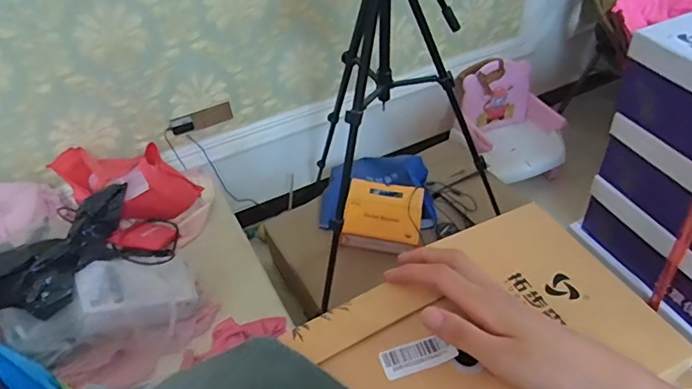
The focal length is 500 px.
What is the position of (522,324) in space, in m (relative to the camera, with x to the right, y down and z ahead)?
(0.107, 0.079, 0.303)

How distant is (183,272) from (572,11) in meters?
1.868

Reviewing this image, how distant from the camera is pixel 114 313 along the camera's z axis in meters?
1.039

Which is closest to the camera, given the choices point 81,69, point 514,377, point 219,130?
point 514,377

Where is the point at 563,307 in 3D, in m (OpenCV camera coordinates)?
(0.296, 0.154, 0.681)

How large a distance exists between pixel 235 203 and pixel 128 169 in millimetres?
500

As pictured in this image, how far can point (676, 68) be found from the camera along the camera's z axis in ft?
2.039

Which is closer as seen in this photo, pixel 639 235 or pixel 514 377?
pixel 514 377

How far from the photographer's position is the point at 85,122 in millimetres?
1483

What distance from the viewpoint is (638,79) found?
2.238 ft

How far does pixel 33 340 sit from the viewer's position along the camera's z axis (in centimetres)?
102.6

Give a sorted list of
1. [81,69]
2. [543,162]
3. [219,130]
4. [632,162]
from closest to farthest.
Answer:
[632,162]
[81,69]
[219,130]
[543,162]

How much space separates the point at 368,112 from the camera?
6.663ft

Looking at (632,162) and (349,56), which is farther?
(349,56)

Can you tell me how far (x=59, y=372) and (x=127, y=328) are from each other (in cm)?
14.8

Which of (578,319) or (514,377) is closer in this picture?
(514,377)

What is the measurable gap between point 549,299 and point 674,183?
0.235 metres

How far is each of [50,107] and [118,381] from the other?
0.791 m

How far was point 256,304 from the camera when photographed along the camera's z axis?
1.262m

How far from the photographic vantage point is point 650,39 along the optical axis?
645 millimetres

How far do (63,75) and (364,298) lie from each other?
134.0cm

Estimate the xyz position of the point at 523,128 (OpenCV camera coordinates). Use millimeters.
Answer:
(679, -253, 1915)

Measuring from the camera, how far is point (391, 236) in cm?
152.9
